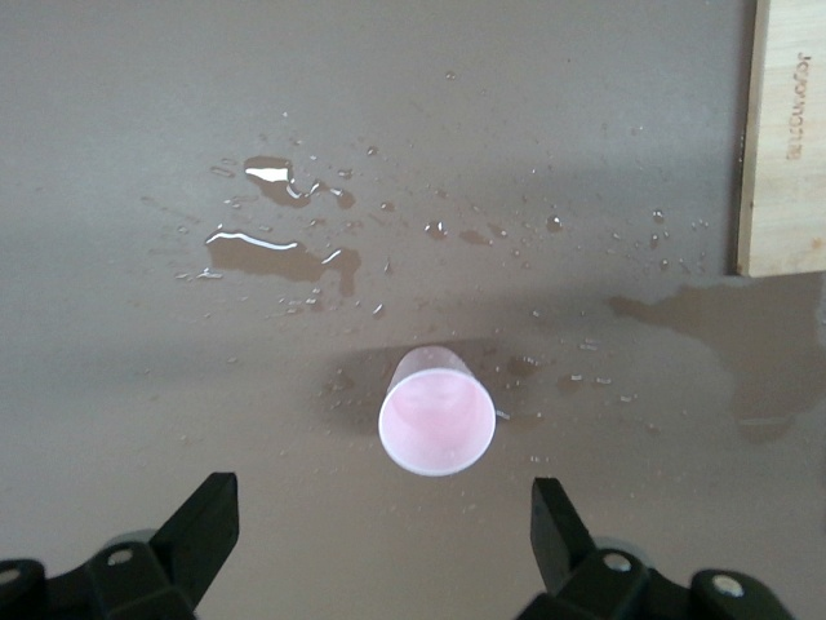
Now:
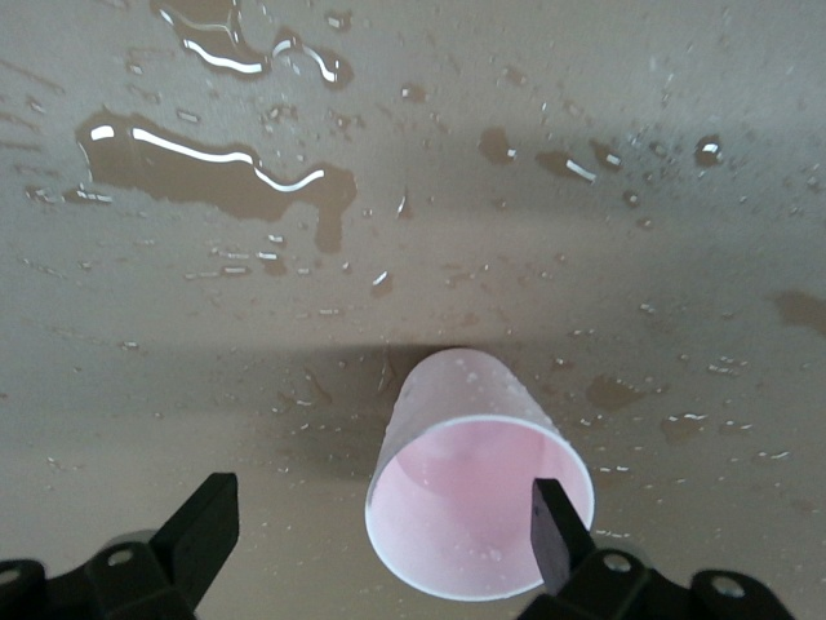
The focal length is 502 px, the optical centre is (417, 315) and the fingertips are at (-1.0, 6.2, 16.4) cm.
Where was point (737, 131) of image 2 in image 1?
[567, 212]
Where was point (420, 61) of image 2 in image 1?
[390, 190]
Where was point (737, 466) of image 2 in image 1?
[608, 407]
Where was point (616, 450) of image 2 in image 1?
[530, 402]
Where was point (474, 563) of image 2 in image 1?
[440, 459]
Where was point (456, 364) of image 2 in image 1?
[424, 353]
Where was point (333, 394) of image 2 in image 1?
[355, 381]
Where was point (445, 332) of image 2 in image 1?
[418, 337]
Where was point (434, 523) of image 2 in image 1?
[418, 442]
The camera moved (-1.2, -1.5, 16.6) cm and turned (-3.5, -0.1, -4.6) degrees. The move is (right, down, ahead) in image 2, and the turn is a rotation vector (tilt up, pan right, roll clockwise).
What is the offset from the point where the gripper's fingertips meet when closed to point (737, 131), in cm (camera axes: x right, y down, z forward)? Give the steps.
Same point in image 1: (567, 212)
Lens distortion: small
Without the rotation = (567, 212) rotated by (3.5, 0.1, 4.6) degrees = (579, 192)
Parallax in x = 579 − 737 = -158 px
Pixels from centre = 579 − 417 = 162 px
Depth = (focal length × move right − pixels from centre × move ahead) ÷ parallax = (502 × (-1.2) − 162 × 16.6) ÷ (-158) = (-602.4 − 2689.2) ÷ (-158) = -3291.6 ÷ (-158) = 20.8 cm
Right of the camera ≈ 13.4 cm
Down from the camera ≈ -7.7 cm
Offset = (right, down, depth) − fingertips = (13.4, -7.7, 20.8) − (-1.0, 6.2, 16.4) = (14.4, -13.9, 4.4) cm
Between the fingers? no
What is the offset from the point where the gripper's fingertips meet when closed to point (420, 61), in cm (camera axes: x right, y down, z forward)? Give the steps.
Same point in image 1: (390, 190)
Lens distortion: small
Without the rotation = (390, 190) rotated by (3.5, 0.1, 4.6) degrees = (402, 155)
Parallax in y = 155 − 61 = 94 px
Pixels from centre = 155 − 315 = -160 px
Depth = (focal length × move down − pixels from centre × move ahead) ÷ parallax = (502 × (-1.5) − (-160) × 16.6) ÷ 94 = (-753 − (-2656)) ÷ 94 = 1903 ÷ 94 = 20.2 cm
Right of the camera = (x − centre x) × depth ÷ focal length = (420 − 417) × 20.2 ÷ 502 = 0.1 cm
Down from the camera = (y − centre y) × depth ÷ focal length = (61 − 315) × 20.2 ÷ 502 = -10.2 cm
Offset = (right, down, depth) − fingertips = (0.1, -10.2, 20.2) − (-1.0, 6.2, 16.4) = (1.1, -16.4, 3.8) cm
Between the fingers? no
